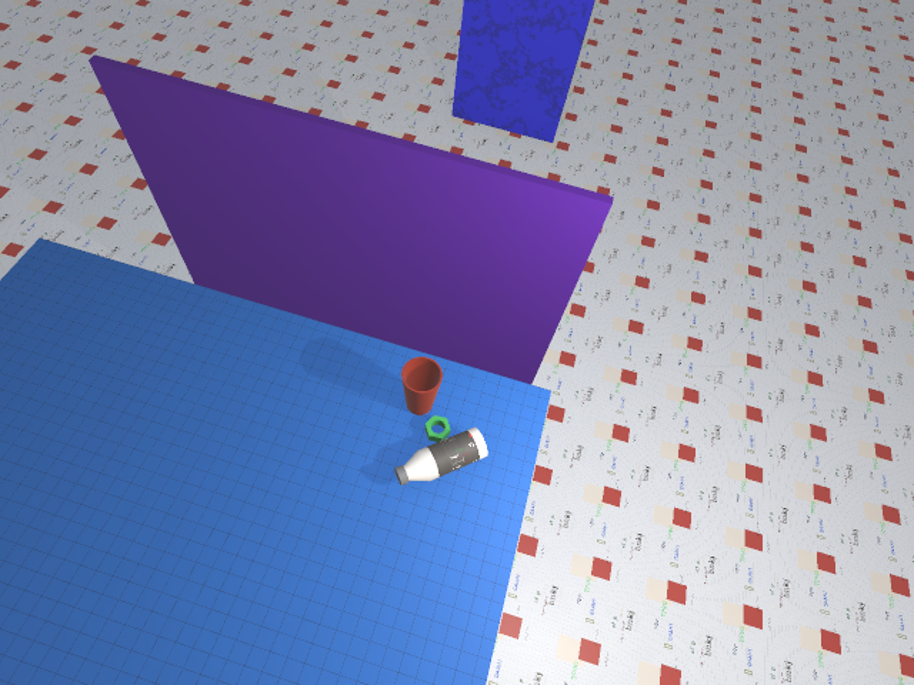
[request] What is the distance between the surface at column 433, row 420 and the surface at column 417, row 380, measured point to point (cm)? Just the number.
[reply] 7
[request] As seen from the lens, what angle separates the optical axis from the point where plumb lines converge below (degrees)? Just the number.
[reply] 32
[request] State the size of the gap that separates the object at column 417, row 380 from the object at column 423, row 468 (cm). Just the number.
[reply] 6
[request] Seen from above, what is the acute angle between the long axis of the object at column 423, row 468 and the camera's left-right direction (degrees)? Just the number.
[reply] 26
